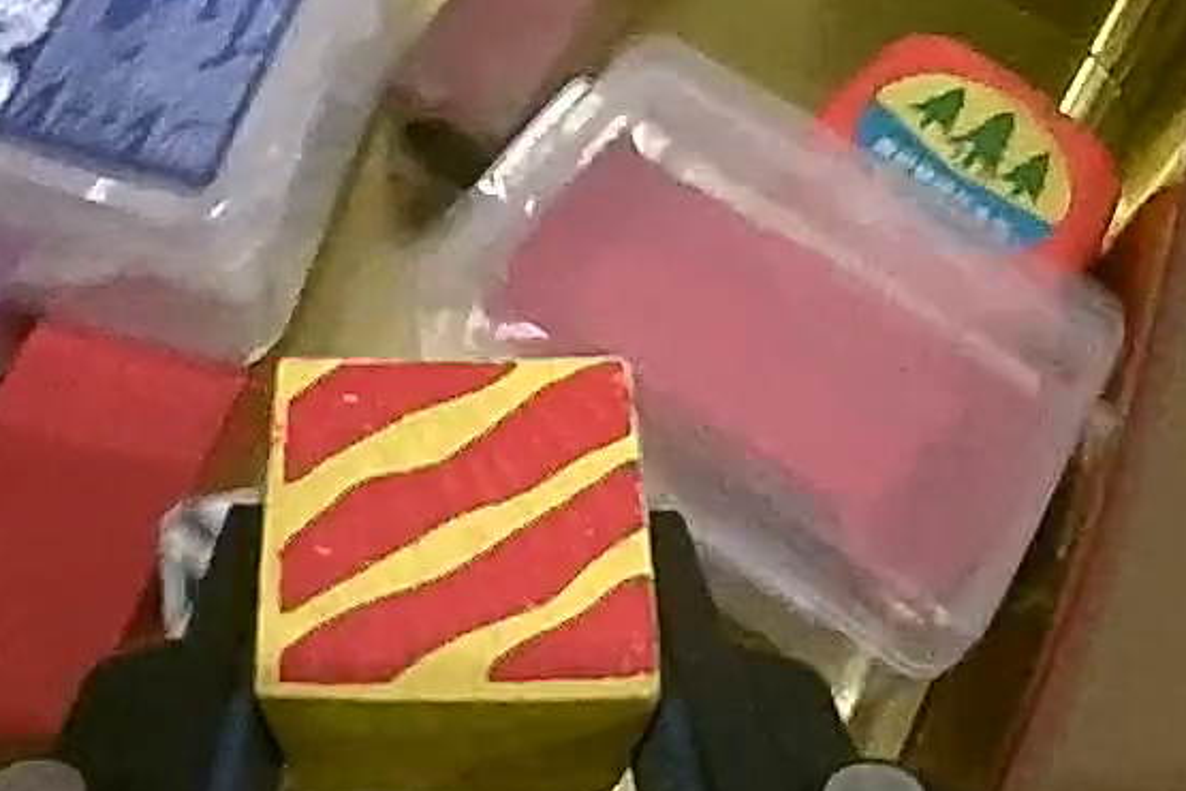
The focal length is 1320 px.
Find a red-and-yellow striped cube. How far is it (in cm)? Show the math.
Pixel: (449, 556)
Endpoints: (258, 580), (653, 577)
Apparent size = sqrt((653 - 258)^2 + (580 - 577)^2) = 395 px
Actual size: about 3.2 cm
Depth = focal length * actual size / apparent size = 1320 * 3.2 / 395 = 10.7 cm
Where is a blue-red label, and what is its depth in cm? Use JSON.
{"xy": [129, 22], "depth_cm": 14.2}
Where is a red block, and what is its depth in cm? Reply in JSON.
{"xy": [54, 556], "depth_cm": 14.0}
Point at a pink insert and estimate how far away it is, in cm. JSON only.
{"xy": [796, 353], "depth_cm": 14.8}
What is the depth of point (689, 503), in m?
0.143
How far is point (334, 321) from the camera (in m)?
0.185
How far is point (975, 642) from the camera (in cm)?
12.7
